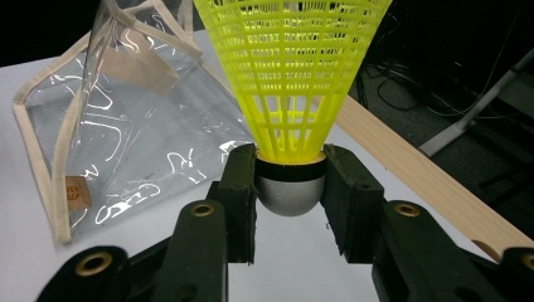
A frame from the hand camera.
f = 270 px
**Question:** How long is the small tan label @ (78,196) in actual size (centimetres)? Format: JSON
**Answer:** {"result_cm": 3.0}

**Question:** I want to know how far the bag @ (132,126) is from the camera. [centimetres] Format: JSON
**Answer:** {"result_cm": 33.5}

